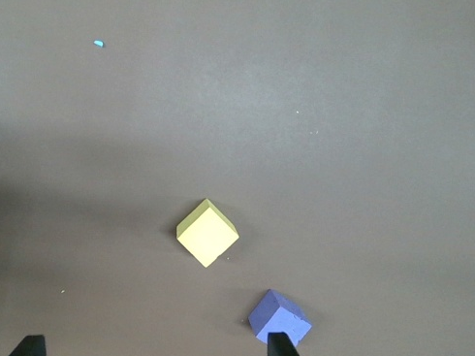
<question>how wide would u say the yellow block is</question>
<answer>Approximately 69 millimetres</answer>
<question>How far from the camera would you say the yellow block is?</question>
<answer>Approximately 501 millimetres</answer>
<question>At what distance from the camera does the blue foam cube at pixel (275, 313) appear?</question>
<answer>Approximately 528 millimetres</answer>
